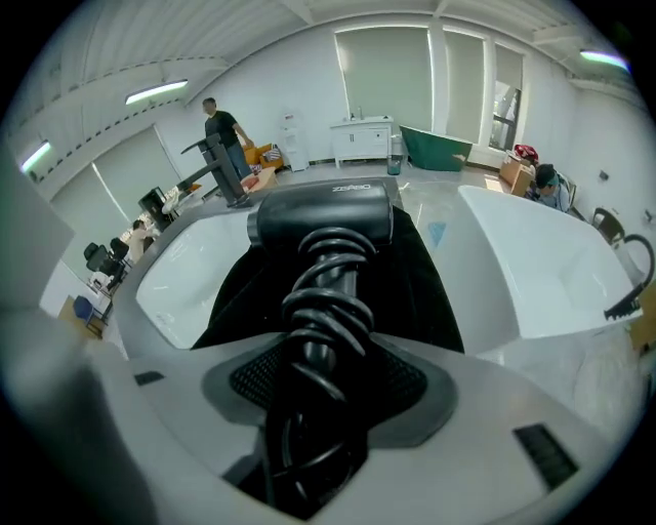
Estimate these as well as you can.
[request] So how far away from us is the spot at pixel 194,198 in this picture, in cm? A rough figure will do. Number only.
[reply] 298
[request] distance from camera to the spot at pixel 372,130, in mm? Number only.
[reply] 2064
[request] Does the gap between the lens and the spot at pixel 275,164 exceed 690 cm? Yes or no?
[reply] No.
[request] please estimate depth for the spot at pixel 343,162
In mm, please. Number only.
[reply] 2909
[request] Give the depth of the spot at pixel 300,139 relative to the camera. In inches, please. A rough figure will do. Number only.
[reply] 107
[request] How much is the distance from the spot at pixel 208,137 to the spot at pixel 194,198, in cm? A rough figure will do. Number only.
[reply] 426
